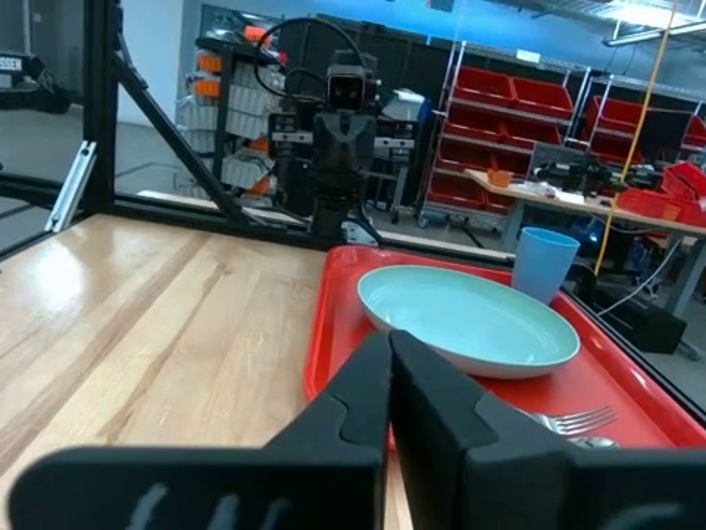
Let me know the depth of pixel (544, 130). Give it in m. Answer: That's 4.016 m.
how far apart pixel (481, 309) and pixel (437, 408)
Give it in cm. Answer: Roughly 55.3 cm in a straight line.
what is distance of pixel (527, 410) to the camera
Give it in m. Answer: Estimated at 0.426 m.
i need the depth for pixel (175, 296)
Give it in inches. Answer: Around 19.9 in.
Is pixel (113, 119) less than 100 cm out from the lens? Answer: yes
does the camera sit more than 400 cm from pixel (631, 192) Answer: no
